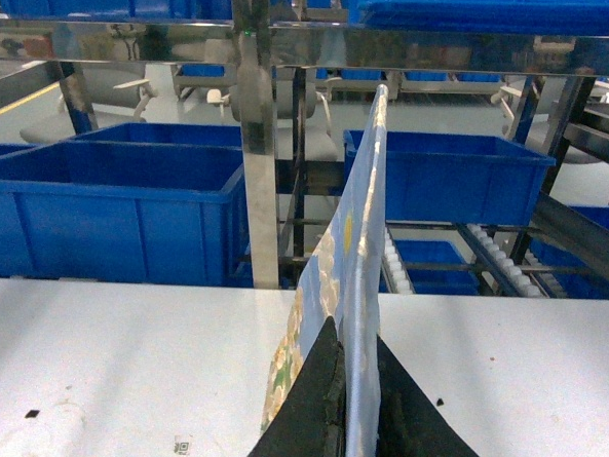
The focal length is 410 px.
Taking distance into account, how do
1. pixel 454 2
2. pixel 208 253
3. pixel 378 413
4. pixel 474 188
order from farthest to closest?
pixel 474 188 > pixel 208 253 > pixel 454 2 > pixel 378 413

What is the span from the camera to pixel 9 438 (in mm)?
419

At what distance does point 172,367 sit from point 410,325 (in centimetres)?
30.5

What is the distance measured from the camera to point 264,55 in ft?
1.38

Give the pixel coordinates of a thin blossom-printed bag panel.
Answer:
[358, 215]

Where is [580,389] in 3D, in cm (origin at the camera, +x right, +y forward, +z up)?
(31.4, 46.0, -18.4)

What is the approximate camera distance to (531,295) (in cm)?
68.9

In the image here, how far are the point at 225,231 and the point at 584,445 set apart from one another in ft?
1.71

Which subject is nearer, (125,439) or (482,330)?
(125,439)

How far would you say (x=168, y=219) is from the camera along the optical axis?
0.63m

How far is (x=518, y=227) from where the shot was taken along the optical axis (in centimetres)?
103.8

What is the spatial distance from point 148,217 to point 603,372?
2.085 ft

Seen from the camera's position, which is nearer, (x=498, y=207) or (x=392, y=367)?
(x=392, y=367)

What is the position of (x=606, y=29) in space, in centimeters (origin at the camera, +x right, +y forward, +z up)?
(29.3, 39.8, 19.4)

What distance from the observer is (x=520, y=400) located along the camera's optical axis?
44.9cm

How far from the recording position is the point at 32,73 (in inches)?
40.57

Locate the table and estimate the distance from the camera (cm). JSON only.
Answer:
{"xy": [108, 358], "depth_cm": 50.2}

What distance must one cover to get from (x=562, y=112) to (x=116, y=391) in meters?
1.13

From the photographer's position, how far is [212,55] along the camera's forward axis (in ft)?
1.40
